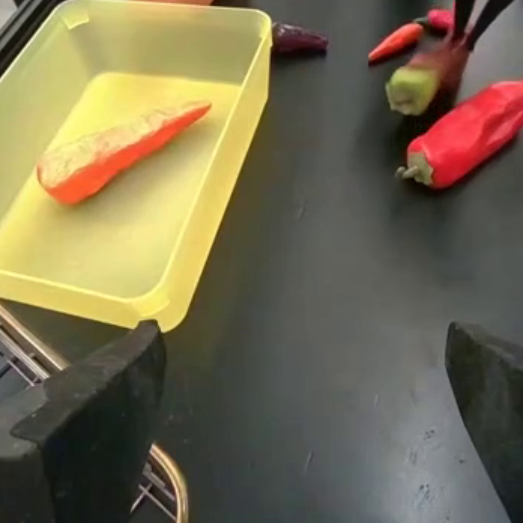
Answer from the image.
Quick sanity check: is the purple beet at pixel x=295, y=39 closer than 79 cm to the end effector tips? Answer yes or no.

Yes.

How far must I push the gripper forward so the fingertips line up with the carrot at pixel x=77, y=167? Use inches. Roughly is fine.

Roughly 10 in.

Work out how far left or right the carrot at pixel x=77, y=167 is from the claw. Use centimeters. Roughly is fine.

15 cm to the left, more or less.

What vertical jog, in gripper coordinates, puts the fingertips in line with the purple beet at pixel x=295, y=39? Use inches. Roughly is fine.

It's 4 in up.

